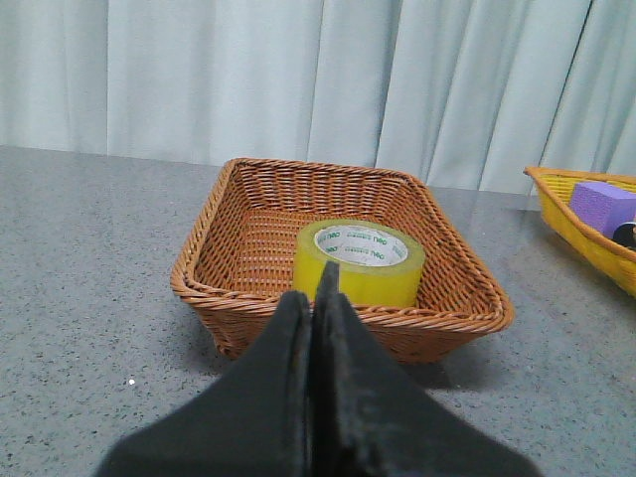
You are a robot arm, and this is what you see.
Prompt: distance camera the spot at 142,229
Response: The spot at 142,229 has a depth from the camera of 21.6 in.

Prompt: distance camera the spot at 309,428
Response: The spot at 309,428 has a depth from the camera of 3.4 in.

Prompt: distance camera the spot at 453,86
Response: The spot at 453,86 has a depth from the camera of 30.4 in.

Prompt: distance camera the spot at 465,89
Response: The spot at 465,89 has a depth from the camera of 30.7 in.

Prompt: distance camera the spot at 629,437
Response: The spot at 629,437 has a depth from the camera of 13.1 in.

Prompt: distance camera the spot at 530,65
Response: The spot at 530,65 has a depth from the camera of 30.4 in.

